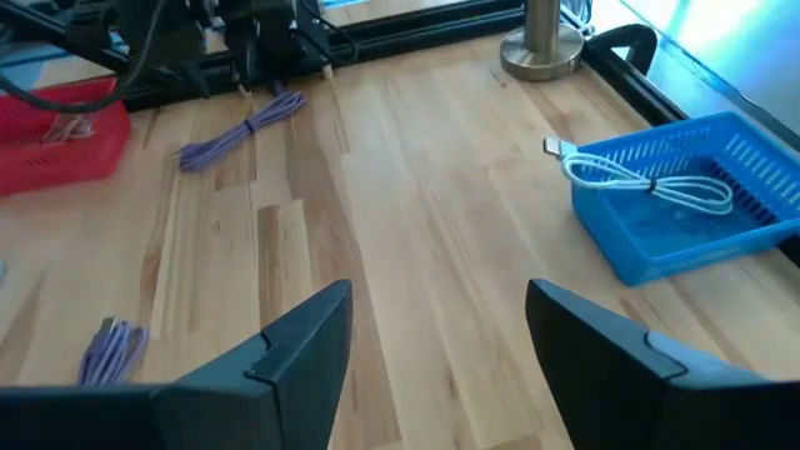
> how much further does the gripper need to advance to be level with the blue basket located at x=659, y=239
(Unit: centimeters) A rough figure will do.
21 cm
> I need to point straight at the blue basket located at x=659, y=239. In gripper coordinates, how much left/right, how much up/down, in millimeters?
right: 196 mm, down: 71 mm
